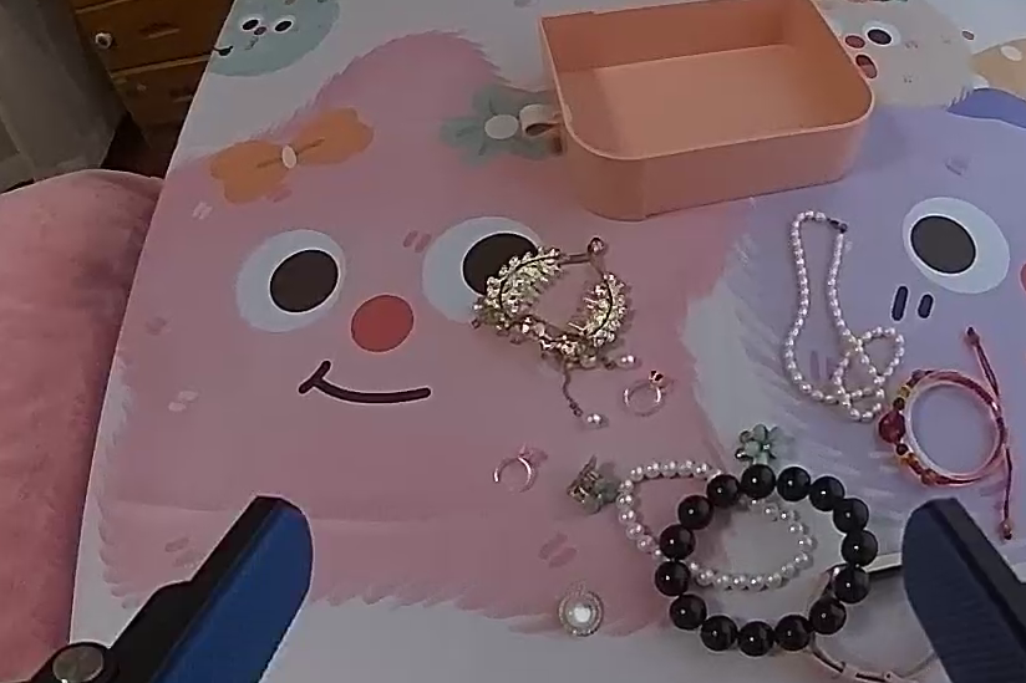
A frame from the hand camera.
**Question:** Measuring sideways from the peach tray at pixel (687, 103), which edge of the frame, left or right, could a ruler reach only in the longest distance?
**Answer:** left

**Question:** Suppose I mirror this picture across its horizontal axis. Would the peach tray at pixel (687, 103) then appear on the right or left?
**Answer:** right

